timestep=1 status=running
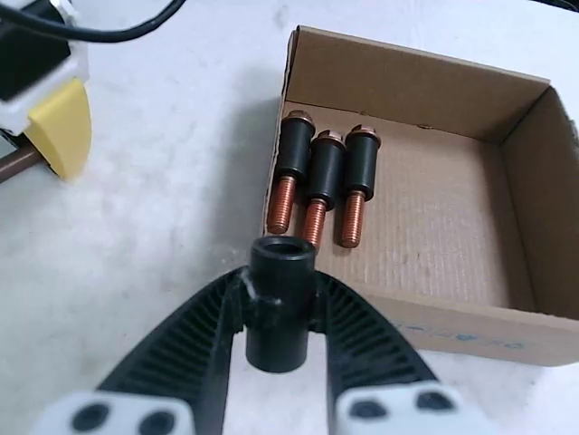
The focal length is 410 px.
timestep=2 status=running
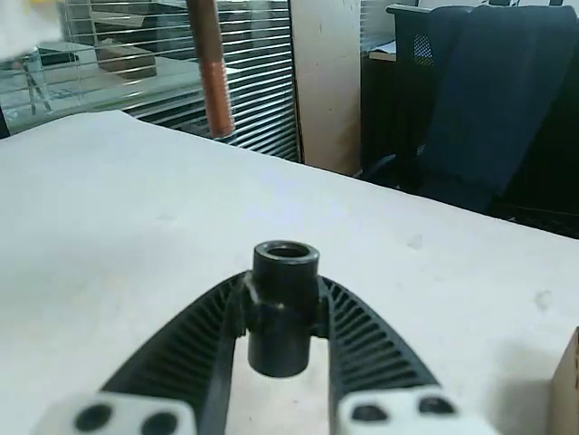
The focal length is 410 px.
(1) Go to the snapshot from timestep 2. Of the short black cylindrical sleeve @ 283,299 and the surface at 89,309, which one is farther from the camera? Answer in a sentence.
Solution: It would be the surface at 89,309.
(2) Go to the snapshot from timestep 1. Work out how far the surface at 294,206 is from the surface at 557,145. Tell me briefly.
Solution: Around 142 millimetres.
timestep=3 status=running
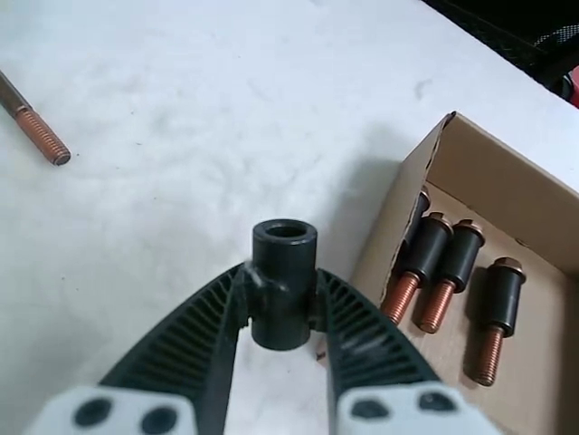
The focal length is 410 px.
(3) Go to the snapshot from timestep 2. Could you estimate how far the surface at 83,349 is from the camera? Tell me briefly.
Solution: 263 millimetres, roughly.
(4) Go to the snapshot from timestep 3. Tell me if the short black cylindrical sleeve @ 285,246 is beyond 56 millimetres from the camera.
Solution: yes
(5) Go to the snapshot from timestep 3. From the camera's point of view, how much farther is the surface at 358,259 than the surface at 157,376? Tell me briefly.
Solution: Estimated 130 millimetres.
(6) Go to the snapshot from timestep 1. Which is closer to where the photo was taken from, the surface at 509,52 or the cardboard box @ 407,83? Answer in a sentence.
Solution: Pretty sure it's the cardboard box @ 407,83.
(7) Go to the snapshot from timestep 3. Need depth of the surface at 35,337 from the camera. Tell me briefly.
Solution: 149 millimetres, roughly.
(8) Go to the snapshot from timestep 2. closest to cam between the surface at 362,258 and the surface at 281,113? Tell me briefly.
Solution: Looks like the surface at 362,258.
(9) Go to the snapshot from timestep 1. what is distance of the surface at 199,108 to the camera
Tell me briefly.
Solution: About 235 millimetres from the camera.
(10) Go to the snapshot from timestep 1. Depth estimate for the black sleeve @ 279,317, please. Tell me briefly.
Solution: 116 millimetres or so.
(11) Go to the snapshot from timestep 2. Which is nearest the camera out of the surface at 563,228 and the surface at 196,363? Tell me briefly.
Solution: the surface at 196,363
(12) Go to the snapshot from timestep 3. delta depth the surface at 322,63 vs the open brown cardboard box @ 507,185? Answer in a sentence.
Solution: The gap is 48 millimetres.
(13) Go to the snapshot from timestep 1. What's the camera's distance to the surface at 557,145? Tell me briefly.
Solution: 215 millimetres.
